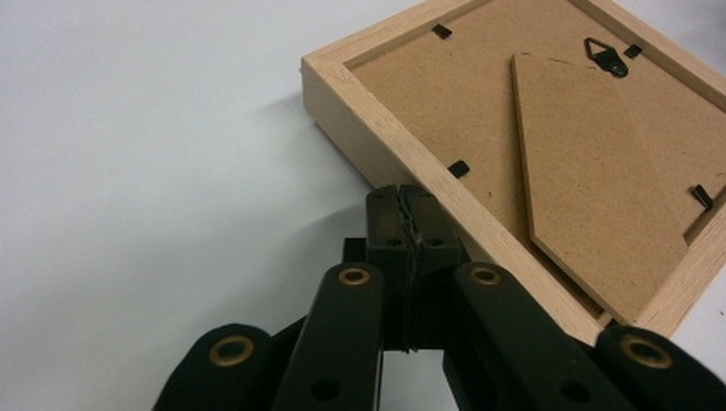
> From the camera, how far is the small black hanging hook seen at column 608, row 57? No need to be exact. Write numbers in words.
Thirteen centimetres.
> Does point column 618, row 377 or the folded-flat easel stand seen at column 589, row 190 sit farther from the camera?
The folded-flat easel stand seen at column 589, row 190.
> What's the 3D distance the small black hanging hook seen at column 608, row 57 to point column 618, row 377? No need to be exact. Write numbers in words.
Twelve centimetres.
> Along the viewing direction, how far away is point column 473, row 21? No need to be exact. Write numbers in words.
Thirteen centimetres.
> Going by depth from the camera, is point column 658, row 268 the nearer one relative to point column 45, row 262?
Yes.
